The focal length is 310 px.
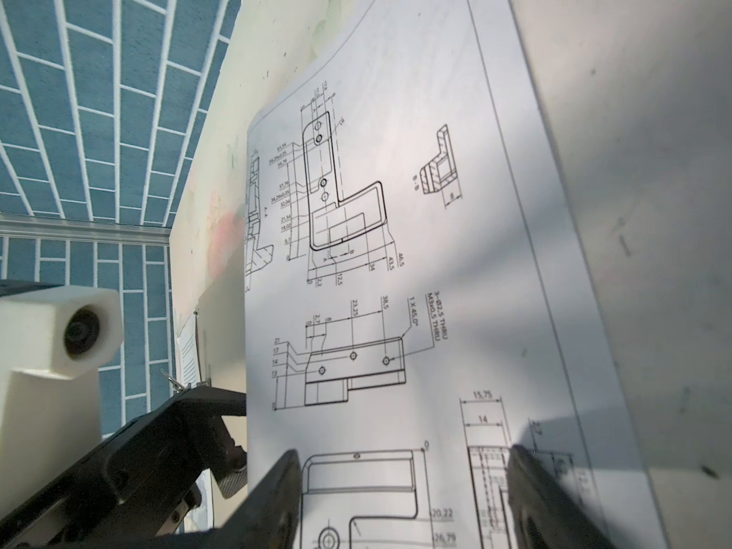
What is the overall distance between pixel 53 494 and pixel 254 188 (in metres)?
0.156

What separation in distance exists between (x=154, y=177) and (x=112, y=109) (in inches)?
6.43

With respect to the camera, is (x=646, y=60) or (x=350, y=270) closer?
(x=646, y=60)

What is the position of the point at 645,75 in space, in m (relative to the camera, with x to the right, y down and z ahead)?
(0.065, -0.043, 0.066)

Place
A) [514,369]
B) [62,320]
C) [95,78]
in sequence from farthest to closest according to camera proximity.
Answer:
1. [95,78]
2. [62,320]
3. [514,369]

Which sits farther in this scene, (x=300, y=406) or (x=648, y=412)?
(x=300, y=406)

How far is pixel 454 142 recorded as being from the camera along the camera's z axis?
0.109m

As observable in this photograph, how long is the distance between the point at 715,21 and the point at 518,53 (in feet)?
0.145

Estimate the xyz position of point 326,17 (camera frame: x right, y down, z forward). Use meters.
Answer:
(-0.021, -0.138, 0.186)

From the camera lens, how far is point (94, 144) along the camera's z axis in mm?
522

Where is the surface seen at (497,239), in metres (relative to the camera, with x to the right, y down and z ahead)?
(0.043, -0.010, 0.095)

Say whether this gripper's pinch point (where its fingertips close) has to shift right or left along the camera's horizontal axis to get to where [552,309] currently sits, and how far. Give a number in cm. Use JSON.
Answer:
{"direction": "right", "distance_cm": 4.3}

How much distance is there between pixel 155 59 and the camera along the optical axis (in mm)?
401

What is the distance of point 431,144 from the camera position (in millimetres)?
117

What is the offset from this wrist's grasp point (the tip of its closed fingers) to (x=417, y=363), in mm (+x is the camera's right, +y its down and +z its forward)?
(10, -22, 22)

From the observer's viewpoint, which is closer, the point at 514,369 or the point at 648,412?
the point at 648,412

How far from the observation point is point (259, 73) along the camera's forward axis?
0.279 meters

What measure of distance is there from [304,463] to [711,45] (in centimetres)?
17.7

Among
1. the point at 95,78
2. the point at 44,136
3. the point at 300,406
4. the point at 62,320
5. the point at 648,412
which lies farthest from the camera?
the point at 44,136

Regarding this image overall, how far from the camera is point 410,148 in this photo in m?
0.126

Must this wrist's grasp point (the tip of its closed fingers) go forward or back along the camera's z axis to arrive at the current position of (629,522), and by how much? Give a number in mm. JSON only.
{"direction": "back", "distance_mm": 26}

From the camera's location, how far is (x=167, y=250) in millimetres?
821

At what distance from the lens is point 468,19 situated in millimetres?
106

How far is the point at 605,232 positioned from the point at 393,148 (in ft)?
0.290

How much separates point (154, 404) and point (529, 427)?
84.4 centimetres

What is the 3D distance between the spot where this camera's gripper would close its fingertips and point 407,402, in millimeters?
26

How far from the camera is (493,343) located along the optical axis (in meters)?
0.094
